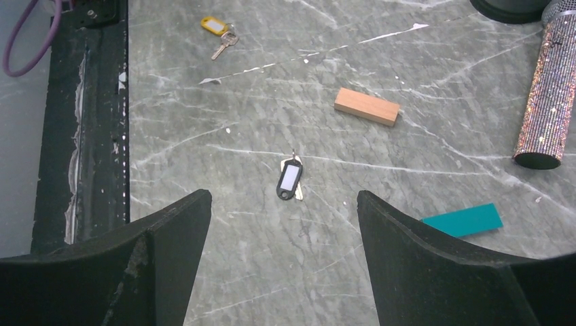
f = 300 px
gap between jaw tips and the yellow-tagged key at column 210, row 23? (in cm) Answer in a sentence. The separation between the fingertips and the yellow-tagged key at column 210, row 23 measures 39.0 centimeters.
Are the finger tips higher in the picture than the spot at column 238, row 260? Yes.
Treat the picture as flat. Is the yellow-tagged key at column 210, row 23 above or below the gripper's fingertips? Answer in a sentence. The yellow-tagged key at column 210, row 23 appears above the gripper's fingertips in the picture.
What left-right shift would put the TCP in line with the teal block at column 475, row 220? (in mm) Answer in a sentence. The off-center distance of the teal block at column 475, row 220 from the gripper centerline is 191 millimeters to the right.
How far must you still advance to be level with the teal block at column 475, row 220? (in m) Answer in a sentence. The remaining forward travel before the fingers are even with the teal block at column 475, row 220 is 0.065 meters.
